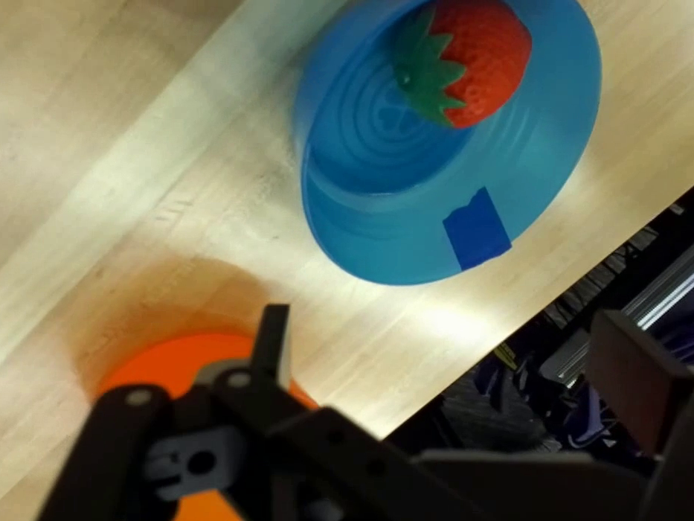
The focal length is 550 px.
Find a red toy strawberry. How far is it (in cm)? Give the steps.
Pixel: (490, 59)
Edge pixels: (395, 64), (526, 64)
Size in pixels = 526 - 395 = 131 px
Actual size ≈ 4.6 cm
Distance from the camera = focal length · actual size / size in pixels = 550 · 4.6 / 131 = 19.3 cm
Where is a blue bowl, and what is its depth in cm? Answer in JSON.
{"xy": [386, 249], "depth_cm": 23.7}
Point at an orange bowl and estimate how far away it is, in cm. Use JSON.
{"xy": [186, 361], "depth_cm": 25.6}
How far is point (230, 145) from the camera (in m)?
0.212
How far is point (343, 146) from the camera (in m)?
0.233
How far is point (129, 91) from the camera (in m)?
0.187
